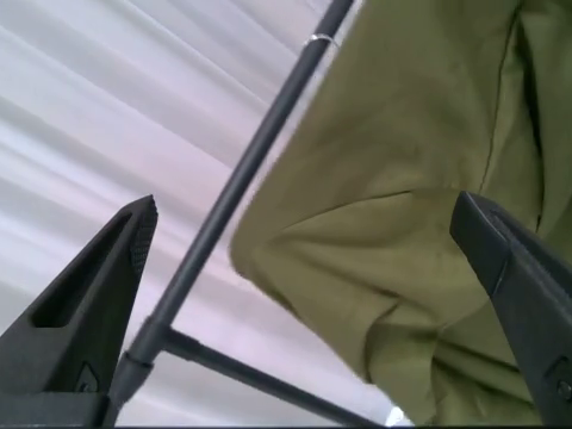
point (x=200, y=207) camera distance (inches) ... 42.5
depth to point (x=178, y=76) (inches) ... 41.1
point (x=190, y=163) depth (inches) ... 42.0
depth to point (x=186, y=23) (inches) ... 41.2
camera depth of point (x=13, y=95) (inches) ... 35.1
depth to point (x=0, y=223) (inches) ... 35.0
